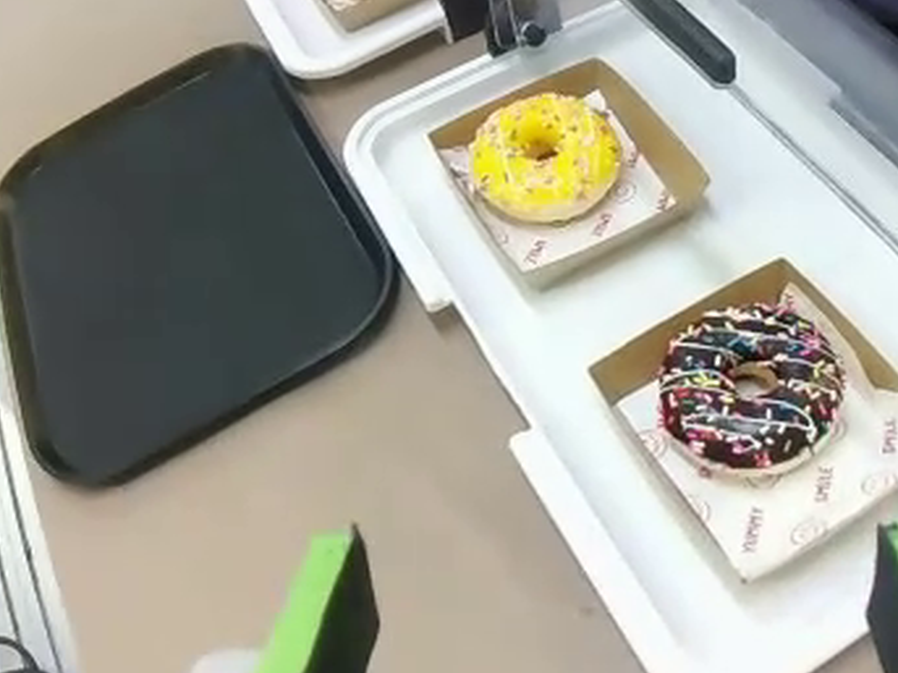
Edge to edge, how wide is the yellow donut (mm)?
Just about 91 millimeters.

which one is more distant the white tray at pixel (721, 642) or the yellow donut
The yellow donut.

